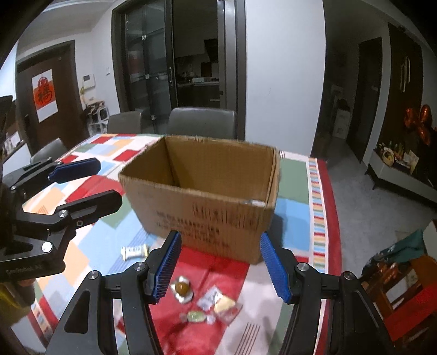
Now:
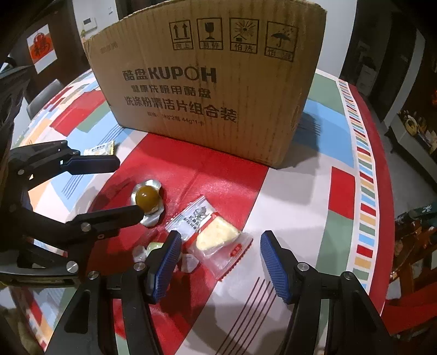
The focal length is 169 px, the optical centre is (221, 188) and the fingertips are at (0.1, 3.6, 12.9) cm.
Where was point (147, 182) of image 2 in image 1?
[180, 279]
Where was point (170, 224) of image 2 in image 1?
[198, 301]
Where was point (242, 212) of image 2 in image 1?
[236, 292]
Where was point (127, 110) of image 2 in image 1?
[156, 227]
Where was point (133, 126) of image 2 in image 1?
[157, 234]
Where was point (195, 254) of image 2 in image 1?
[214, 315]
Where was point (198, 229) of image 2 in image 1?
[214, 303]
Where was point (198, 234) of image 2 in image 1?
[214, 305]
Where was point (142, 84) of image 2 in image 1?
[171, 221]
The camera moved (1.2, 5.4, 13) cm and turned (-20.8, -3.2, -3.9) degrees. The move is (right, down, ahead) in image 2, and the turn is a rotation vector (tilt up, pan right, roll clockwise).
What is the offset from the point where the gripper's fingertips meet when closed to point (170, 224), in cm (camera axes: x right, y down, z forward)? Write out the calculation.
Match in image 1: (198, 301)
Lens distortion: too large to triangulate
Estimated depth ≈ 13.2 cm
Right of the camera ≈ -4.1 cm
Down from the camera ≈ 3.0 cm
From the fingertips = (right, down, depth) − fingertips = (-4.1, 3.0, 13.2) − (0.1, 3.6, 12.9) = (-4.2, -0.6, 0.3) cm
Between the fingers? maybe
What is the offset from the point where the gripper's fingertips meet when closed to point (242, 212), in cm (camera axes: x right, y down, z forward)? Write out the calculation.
Match in image 1: (236, 292)
Lens distortion: too large to triangulate
Estimated depth ≈ 14.3 cm
Right of the camera = (x − centre x) × depth / focal length = (242 − 221) × 14.3 / 169 = 1.8 cm
Down from the camera = (y − centre y) × depth / focal length = (212 − 188) × 14.3 / 169 = 2.0 cm
From the fingertips = (right, down, depth) − fingertips = (1.8, 2.0, 14.3) − (0.1, 3.6, 12.9) = (1.7, -1.6, 1.4) cm
Between the fingers? no
